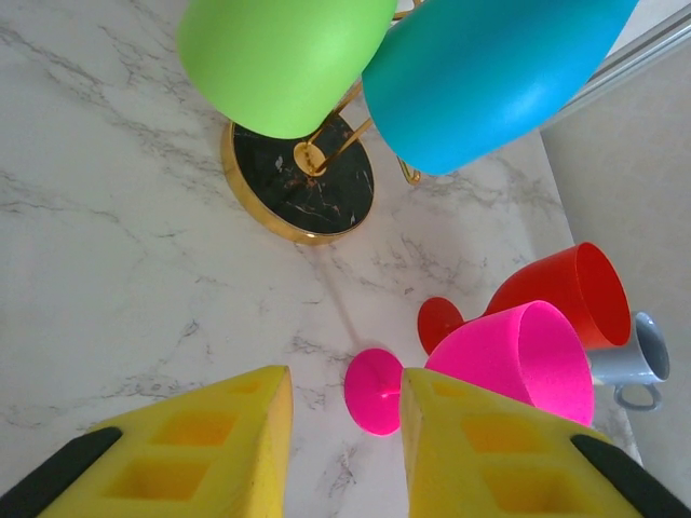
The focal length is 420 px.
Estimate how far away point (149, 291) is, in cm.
29.1
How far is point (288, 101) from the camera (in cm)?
18.6
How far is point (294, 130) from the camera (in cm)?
20.6
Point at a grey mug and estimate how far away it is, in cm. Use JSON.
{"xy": [639, 362], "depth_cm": 50.2}
